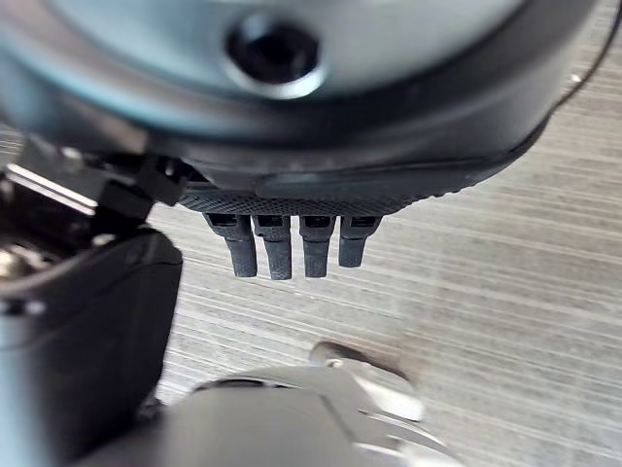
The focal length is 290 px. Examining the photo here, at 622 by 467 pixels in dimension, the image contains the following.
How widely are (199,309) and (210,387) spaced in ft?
2.25

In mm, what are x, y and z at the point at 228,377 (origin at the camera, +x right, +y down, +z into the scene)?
(-26, 44, 96)

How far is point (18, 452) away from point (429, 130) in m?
0.10

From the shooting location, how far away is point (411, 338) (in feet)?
1.94

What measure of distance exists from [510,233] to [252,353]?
23.49 inches

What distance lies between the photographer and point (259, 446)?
67mm

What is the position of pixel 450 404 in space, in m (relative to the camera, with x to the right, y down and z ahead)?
(0.269, 0.309, 0.565)

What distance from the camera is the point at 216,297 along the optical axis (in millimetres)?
706

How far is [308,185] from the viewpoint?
2.68 inches

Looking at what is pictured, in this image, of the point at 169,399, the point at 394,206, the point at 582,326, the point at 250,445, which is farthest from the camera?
the point at 169,399

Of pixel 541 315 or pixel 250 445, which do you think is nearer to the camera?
pixel 250 445

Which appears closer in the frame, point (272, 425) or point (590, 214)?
point (272, 425)

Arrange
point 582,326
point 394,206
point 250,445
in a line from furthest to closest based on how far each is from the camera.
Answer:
point 582,326
point 394,206
point 250,445

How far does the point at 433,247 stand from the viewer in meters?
0.60

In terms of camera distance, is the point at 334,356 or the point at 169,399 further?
the point at 169,399

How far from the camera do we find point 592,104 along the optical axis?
0.56m

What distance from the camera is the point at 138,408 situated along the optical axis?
0.06 meters

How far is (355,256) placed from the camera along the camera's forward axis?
166 mm

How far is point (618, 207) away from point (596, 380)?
1.037 ft

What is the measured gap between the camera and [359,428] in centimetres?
10.6

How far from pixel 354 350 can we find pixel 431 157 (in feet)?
1.98

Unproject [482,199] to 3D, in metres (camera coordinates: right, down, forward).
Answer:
(0.342, -0.087, 0.584)

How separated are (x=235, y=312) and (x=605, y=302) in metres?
0.73
